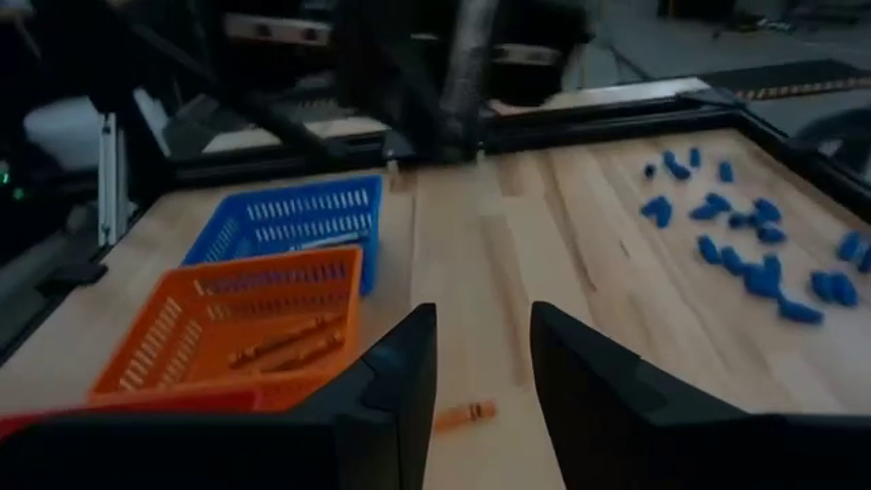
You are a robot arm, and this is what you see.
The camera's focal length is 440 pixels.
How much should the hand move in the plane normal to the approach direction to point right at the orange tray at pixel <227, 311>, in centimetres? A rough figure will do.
18 cm to the left; 11 cm down
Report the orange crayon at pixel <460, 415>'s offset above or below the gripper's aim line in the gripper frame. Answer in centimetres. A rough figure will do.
13 cm down
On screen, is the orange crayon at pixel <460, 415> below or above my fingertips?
below
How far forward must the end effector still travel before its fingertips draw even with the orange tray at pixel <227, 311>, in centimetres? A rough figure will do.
21 cm
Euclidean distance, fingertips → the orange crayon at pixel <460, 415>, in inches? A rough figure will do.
7 in
